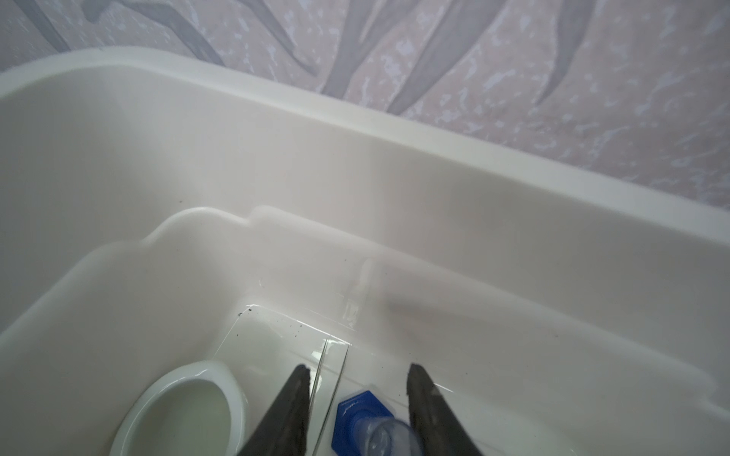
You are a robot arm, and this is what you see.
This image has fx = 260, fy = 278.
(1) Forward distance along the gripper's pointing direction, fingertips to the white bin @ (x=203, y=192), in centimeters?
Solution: Close to 6.5 centimeters.
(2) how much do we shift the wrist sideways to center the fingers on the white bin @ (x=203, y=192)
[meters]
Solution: My estimate is 0.076 meters left.
